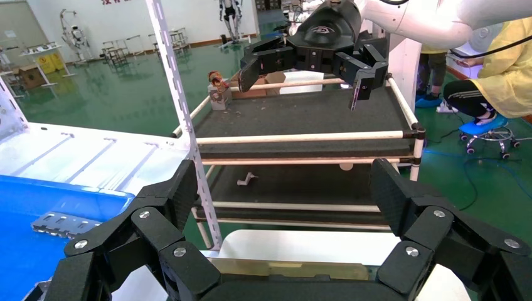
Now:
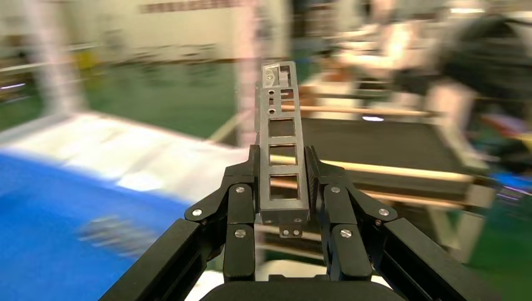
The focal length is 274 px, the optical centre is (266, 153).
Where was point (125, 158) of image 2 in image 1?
[73, 160]
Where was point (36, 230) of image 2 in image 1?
out of view
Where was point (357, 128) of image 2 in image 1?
[318, 99]
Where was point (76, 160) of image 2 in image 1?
[28, 167]
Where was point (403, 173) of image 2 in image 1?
[353, 137]
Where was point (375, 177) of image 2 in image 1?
[329, 144]
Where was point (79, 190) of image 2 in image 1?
[27, 193]
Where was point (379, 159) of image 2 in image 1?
[335, 127]
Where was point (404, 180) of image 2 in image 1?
[356, 144]
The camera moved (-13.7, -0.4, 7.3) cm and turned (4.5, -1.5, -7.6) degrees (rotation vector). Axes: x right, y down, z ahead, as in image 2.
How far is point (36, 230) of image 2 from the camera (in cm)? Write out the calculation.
Match in image 1: out of view, so can't triangulate
Estimated depth ≈ 38.4 cm
